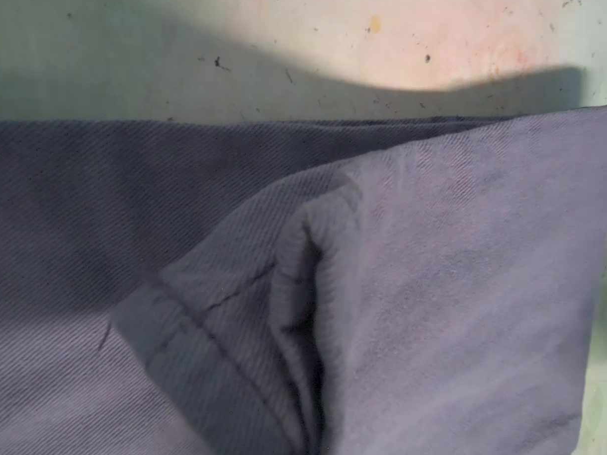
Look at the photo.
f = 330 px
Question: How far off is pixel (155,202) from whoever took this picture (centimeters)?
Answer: Around 11.8 centimeters.

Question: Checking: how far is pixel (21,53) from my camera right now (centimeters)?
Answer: 10.0 centimeters, roughly.

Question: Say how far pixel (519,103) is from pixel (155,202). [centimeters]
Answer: Estimated: 19.5 centimeters.

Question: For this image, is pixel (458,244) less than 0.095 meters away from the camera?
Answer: no

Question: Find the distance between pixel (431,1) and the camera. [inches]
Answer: 6.1 inches.

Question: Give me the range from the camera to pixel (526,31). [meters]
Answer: About 0.183 meters from the camera.

